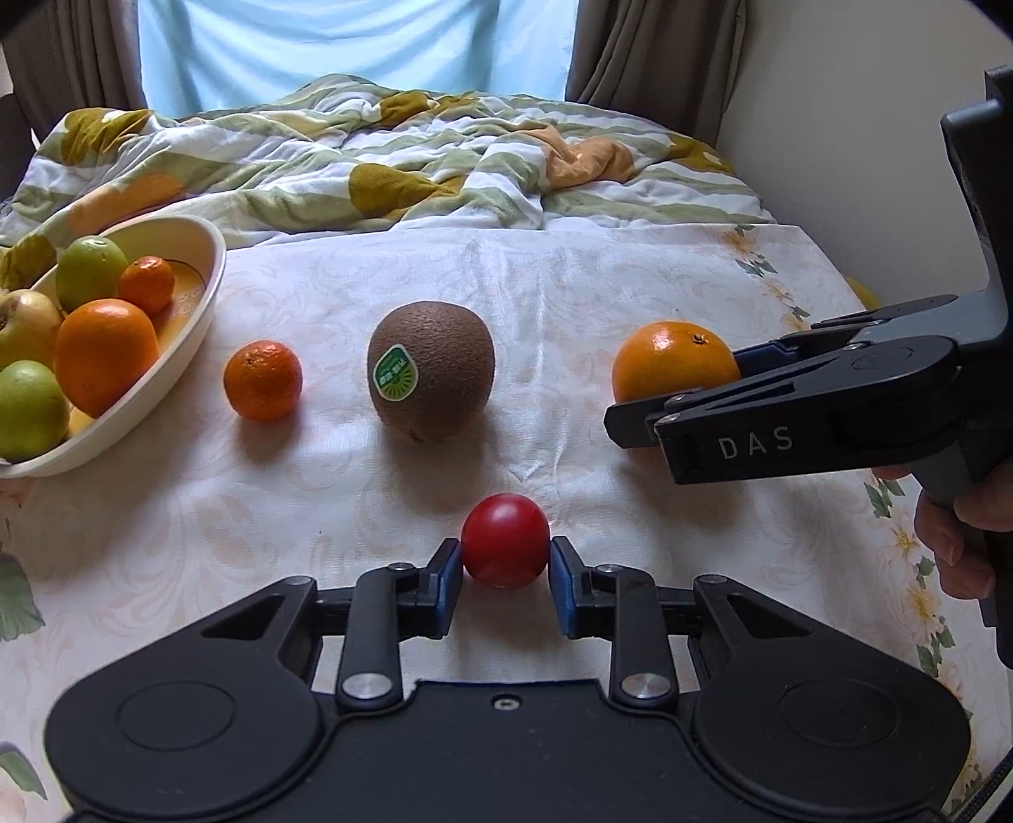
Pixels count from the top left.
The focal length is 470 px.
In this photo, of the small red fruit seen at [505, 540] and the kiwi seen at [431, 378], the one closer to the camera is the small red fruit.
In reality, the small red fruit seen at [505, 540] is 3 centimeters wide.
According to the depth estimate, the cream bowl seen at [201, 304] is 18 centimeters from the camera.
